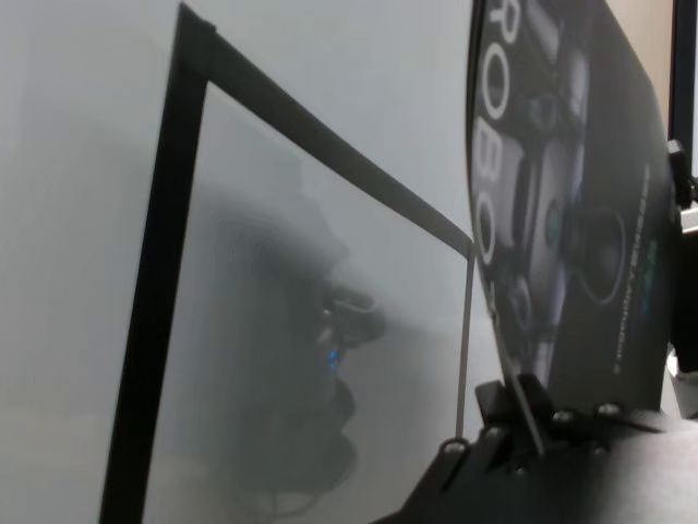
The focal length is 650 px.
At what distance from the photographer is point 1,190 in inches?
6.89

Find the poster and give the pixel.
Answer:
(578, 218)
